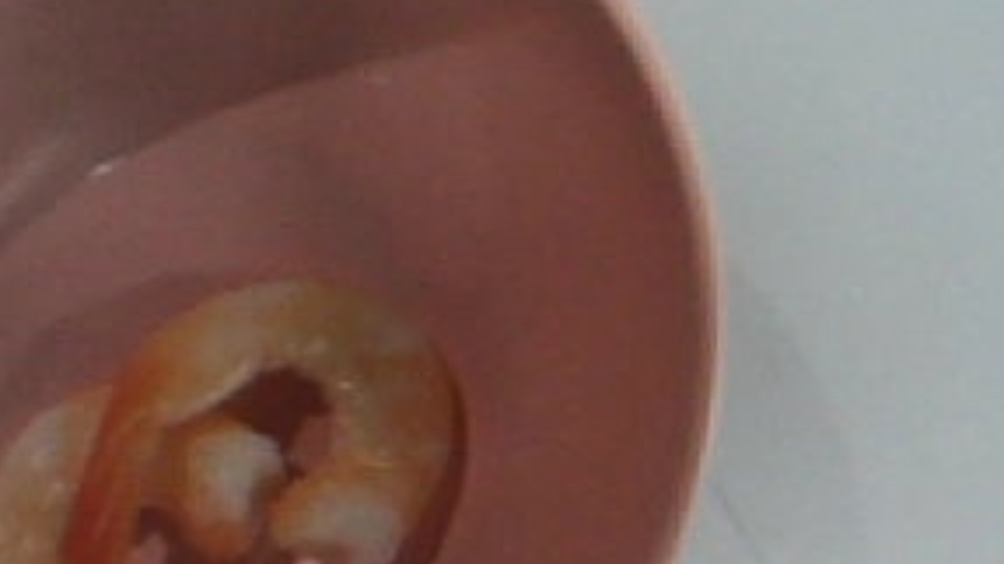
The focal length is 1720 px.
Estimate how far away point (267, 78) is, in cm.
24.0
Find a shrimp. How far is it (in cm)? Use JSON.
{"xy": [348, 509], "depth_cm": 22.9}
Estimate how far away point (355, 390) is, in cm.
23.4
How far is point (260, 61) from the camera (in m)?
0.239
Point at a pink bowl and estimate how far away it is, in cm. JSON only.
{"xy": [61, 33], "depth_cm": 23.0}
